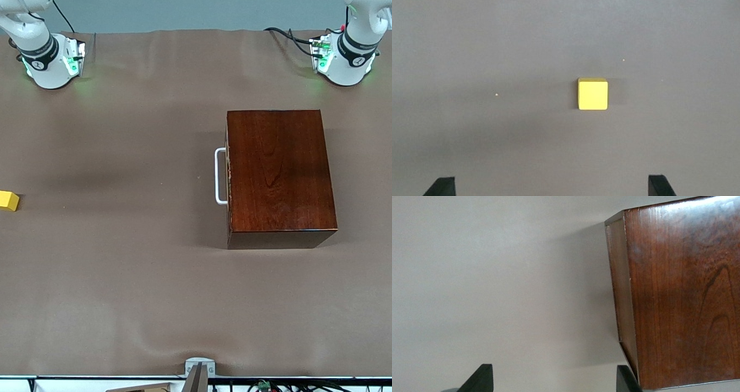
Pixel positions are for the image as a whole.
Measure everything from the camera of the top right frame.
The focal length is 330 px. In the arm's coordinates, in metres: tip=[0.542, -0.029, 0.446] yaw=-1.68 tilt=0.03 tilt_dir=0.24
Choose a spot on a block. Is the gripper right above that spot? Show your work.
Block: pixel (592, 95)
Going straight down, the gripper lands at: (568, 74)
Gap right in the picture ≈ 0.042 m
Gap up in the picture ≈ -0.034 m
Picture right, in the arm's axes = (cos(yaw), sin(yaw)) = (cos(-1.68), sin(-1.68)) = (-0.109, -0.994)
Picture up, in the arm's axes = (-sin(yaw), cos(yaw)) = (0.994, -0.109)
Move = gap right × picture right + gap up × picture up = 0.042 × (-0.109, -0.994) + (-0.034) × (0.994, -0.109) = (-0.038, -0.038) m
New position = tip + move = (0.542, -0.029) + (-0.038, -0.038) = (0.504, -0.067) m
Distance to move = √((-0.038)² + (-0.038)²) = 0.054 m
Lined up (within 0.02 m)? 0.054 ≥ 0.02, so no
